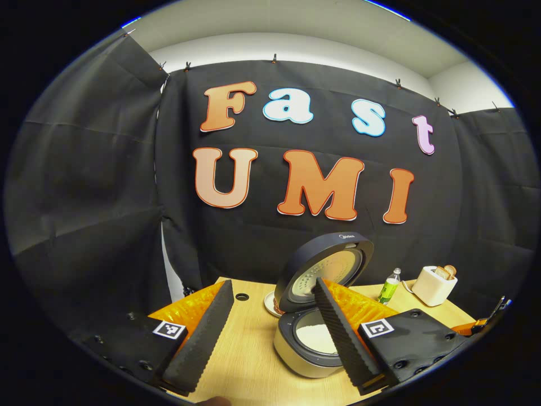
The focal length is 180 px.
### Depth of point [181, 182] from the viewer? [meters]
Approx. 0.864m.

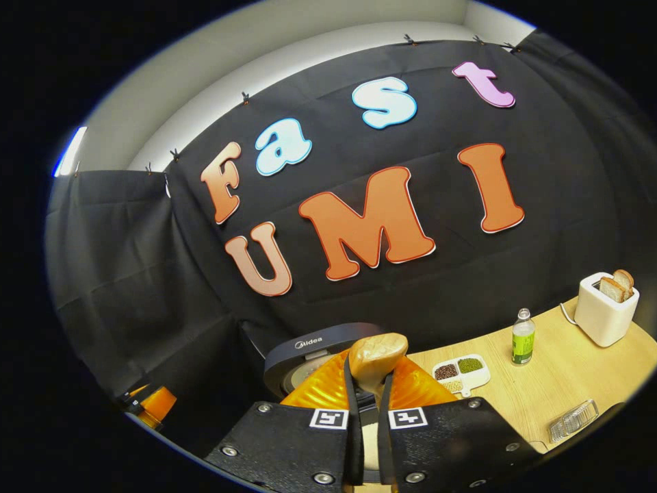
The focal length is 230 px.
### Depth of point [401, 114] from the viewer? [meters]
Approx. 0.543m.

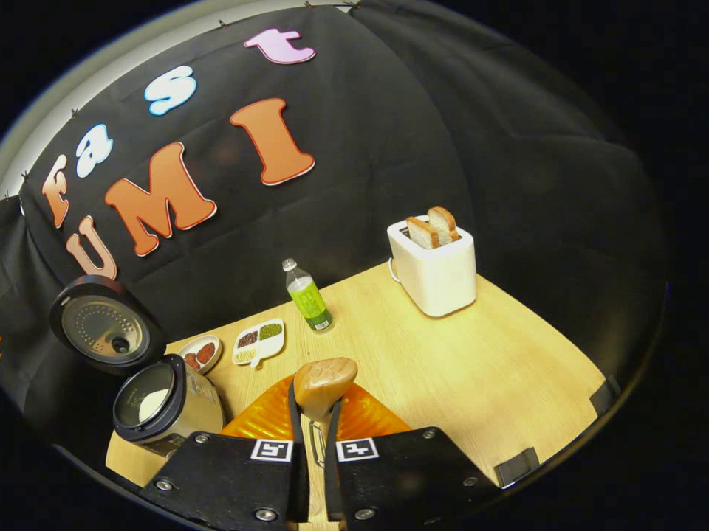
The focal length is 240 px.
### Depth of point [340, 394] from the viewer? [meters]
Approx. 0.104m.

